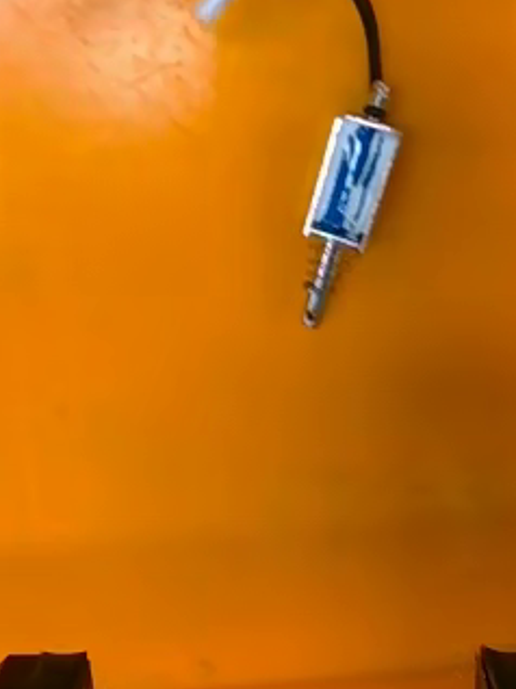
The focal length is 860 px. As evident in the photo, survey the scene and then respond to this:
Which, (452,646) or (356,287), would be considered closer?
(356,287)

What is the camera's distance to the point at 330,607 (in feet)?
0.845

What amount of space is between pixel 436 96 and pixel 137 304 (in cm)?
9.2

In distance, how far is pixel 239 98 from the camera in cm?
20.5

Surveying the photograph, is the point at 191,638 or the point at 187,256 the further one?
the point at 191,638

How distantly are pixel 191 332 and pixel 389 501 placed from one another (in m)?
0.076

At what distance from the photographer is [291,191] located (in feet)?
0.700

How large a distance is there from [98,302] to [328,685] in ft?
0.450

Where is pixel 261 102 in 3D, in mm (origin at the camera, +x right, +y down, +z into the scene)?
(1, -59, 205)

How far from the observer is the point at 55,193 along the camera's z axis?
0.693 feet

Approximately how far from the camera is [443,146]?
21.1 cm

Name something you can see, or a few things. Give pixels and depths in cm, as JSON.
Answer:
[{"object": "black lead", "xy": [352, 178], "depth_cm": 19.7}]

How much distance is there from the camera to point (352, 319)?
22.6 cm

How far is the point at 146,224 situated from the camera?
0.215m

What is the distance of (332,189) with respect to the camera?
198 mm

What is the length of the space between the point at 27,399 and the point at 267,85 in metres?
0.104

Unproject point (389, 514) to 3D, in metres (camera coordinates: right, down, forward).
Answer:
(0.038, 0.048, 0.247)

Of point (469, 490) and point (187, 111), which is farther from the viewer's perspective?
point (469, 490)
